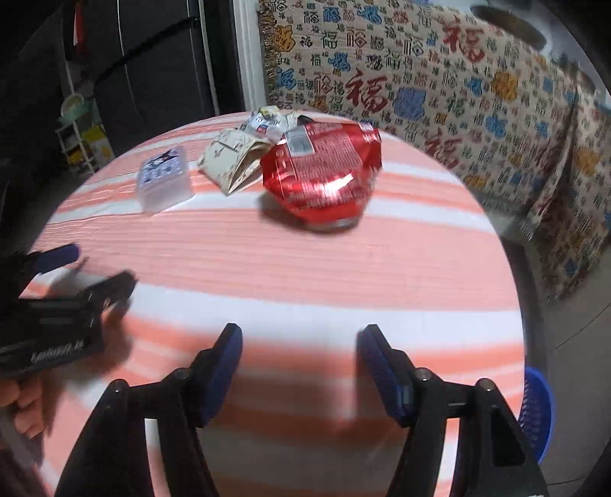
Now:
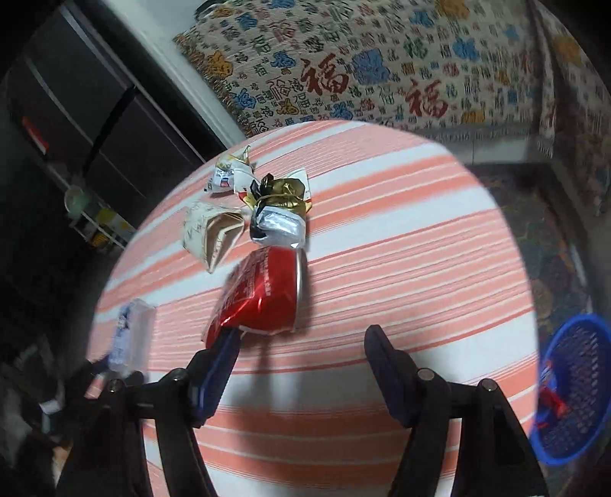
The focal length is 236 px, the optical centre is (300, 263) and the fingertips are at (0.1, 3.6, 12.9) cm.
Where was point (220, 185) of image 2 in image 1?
[255, 130]
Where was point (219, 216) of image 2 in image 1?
[264, 145]
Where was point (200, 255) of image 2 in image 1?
[224, 174]
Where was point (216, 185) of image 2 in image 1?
[251, 128]
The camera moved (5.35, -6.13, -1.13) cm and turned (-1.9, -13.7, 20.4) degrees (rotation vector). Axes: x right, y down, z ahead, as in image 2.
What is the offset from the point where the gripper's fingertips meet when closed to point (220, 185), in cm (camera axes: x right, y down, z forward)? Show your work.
Match in image 1: (255, 130)
Lens distortion: too large to triangulate
Depth ≈ 28.8 cm
Right of the camera ≈ -10.6 cm
Down from the camera ≈ -10.3 cm
From the fingertips = (right, down, depth) - fingertips = (-10.6, -10.3, 28.8) - (0.1, 3.6, 12.9) = (-10.7, -13.9, 15.9) cm
Would the fingertips close on that exact spot? no
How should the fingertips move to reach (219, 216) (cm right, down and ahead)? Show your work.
Match in image 1: (264, 145)
Lens distortion: too large to triangulate
Depth ≈ 21.2 cm
Right of the camera ≈ -7.6 cm
Down from the camera ≈ -4.5 cm
From the fingertips = (right, down, depth) - fingertips = (-7.6, -4.5, 21.2) - (0.1, 3.6, 12.9) = (-7.7, -8.1, 8.3) cm
Would the fingertips close on that exact spot? no
